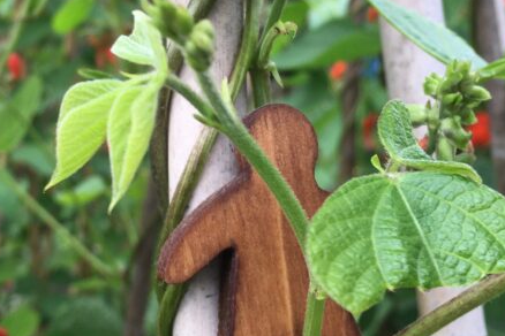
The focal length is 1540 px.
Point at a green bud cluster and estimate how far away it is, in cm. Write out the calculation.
Position in the image: (450, 108)
Opposite edges: (439, 158), (461, 60)
Size in the image = √((461 − 439)² + (158 − 60)²) = 100 px
True size ≈ 2.4 cm
Distance from the camera = focal length × true size / size in the image = 1540 × 2.4 / 100 = 37.0 cm
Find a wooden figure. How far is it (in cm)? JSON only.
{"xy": [266, 298], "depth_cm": 36.0}
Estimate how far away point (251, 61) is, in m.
0.383
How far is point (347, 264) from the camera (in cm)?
30.7
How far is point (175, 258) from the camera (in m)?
0.358
